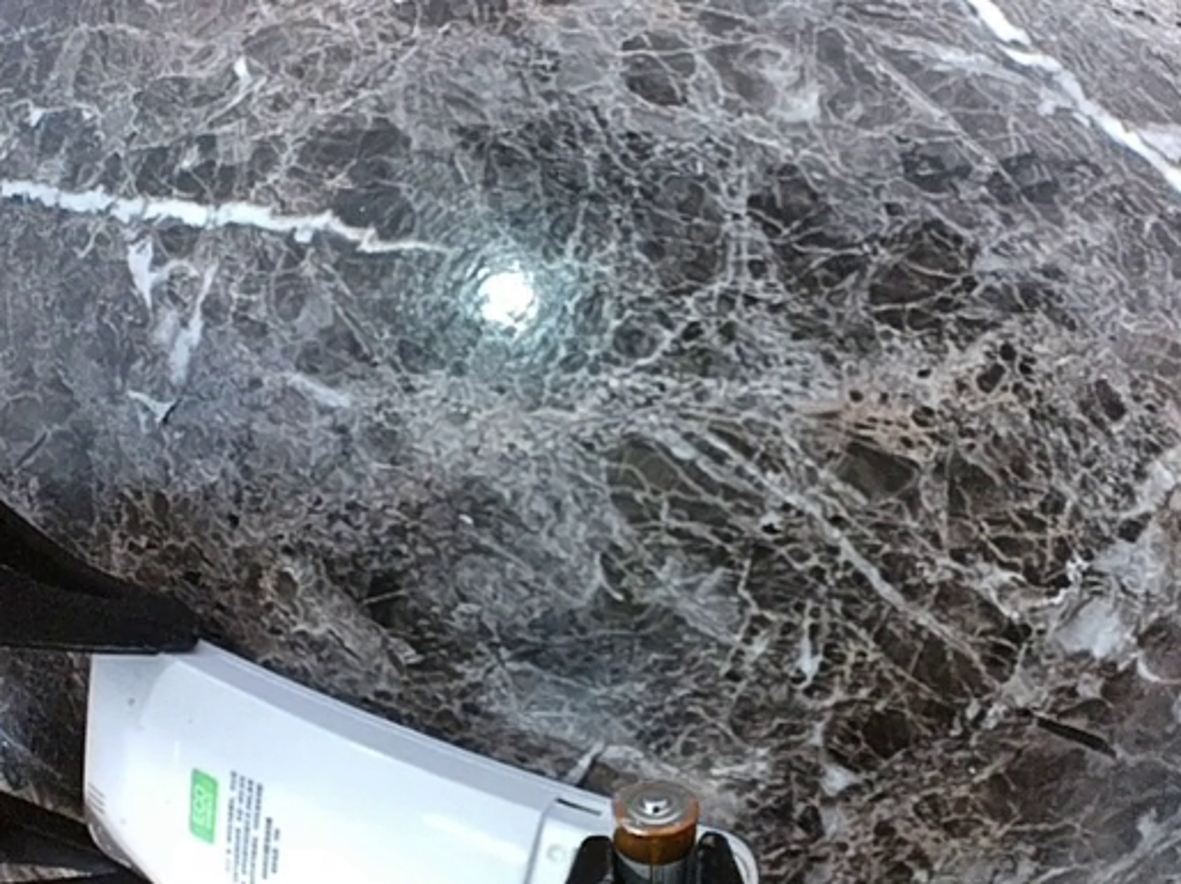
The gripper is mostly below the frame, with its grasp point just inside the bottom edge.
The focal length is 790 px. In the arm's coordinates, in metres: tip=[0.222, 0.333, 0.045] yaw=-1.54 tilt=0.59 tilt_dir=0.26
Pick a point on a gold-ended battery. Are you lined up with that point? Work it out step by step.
Gold-ended battery: at (655, 834)
Where the gripper would land: (652, 867)
Offset right in the picture ≈ 0.002 m
Offset up in the picture ≈ 0.009 m
Picture right, in the arm's axes = (cos(yaw), sin(yaw)) = (cos(-1.54), sin(-1.54)) = (0.031, -1.000)
Picture up, in the arm's axes = (-sin(yaw), cos(yaw)) = (1.000, 0.031)
Move = offset right × picture right + offset up × picture up = 0.002 × (0.031, -1.000) + 0.009 × (1.000, 0.031) = (0.009, -0.002) m
Goal = tip + move = (0.222, 0.333) + (0.009, -0.002) = (0.231, 0.331) m
Distance to move = √(0.009² + (-0.002)²) = 0.009 m
Lined up (within 0.02 m)? 0.009 < 0.02, so yes
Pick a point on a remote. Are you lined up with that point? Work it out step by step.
Remote: at (327, 834)
Where the gripper would land: (652, 867)
Offset right in the picture ≈ -0.060 m
Offset up in the picture ≈ -0.008 m (measured in the arm's xy plane; from this camera angle, the point appears above the landing spot)
Picture right, in the arm's axes = (cos(yaw), sin(yaw)) = (cos(-1.54), sin(-1.54)) = (0.031, -1.000)
Picture up, in the arm's axes = (-sin(yaw), cos(yaw)) = (1.000, 0.031)
Move = offset right × picture right + offset up × picture up = -0.060 × (0.031, -1.000) + (-0.008) × (1.000, 0.031) = (-0.010, 0.060) m
Goal = tip + move = (0.222, 0.333) + (-0.010, 0.060) = (0.212, 0.393) m
Distance to move = √((-0.010)² + 0.060²) = 0.061 m
Lined up (within 0.02 m)? 0.061 ≥ 0.02, so no
